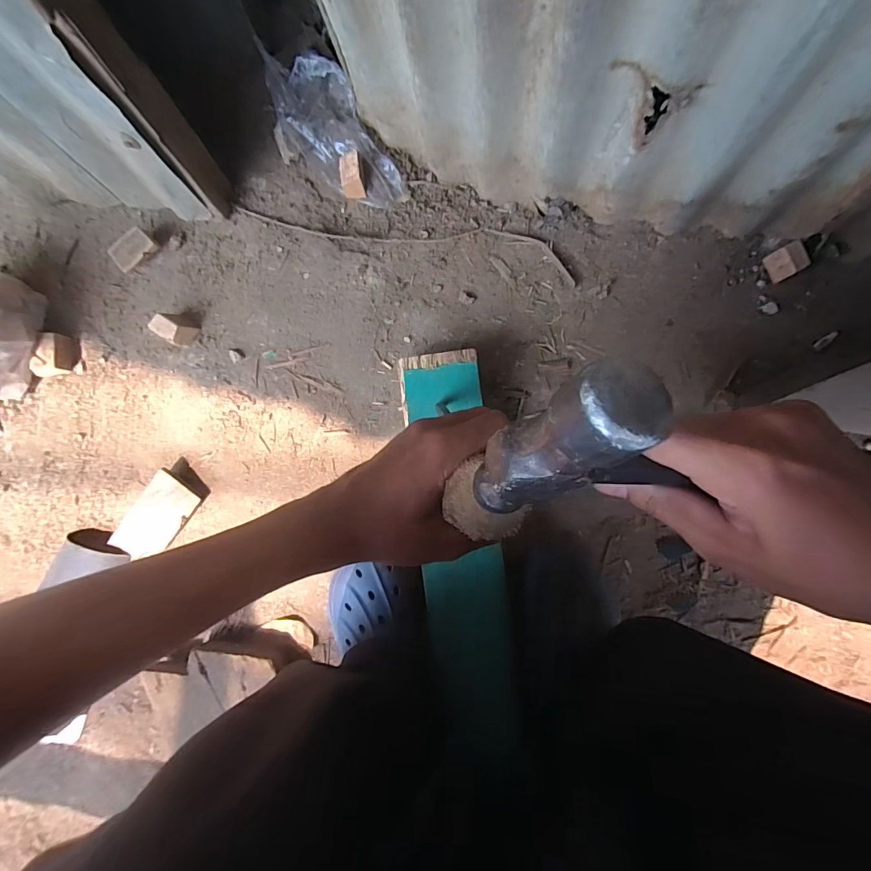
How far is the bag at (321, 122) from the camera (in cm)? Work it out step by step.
Edge pixels: (256, 36), (405, 199)
True span ~ 29.2 cm
Apparent span = sqrt((405 - 256)**2 + (199 - 36)**2) = 221 px
Focal length ~ 430 px
Depth = focal length * true span / apparent span = 430 * 29.2 / 221 = 56.8 cm
